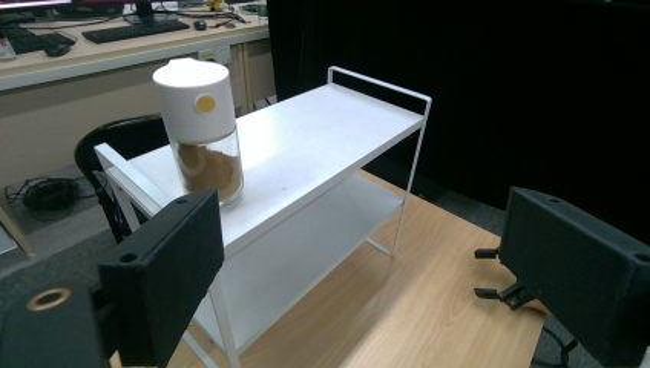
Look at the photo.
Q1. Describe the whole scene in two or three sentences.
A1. A small two-tier shelf stands on a wooden table, with a container of brown contents near one end of its top tier. Black gripper parts show at the left and right edges of the view. Behind the table are a desk with computer equipment, a dark chair and a large black backdrop.

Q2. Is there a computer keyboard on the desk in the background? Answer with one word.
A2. Yes

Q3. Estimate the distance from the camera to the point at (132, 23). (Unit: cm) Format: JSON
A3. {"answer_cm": 170.1}

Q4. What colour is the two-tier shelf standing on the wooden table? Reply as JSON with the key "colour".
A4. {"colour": "white"}

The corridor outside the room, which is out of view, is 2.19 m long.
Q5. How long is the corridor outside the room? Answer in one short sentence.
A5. The corridor is 2.19 m long.

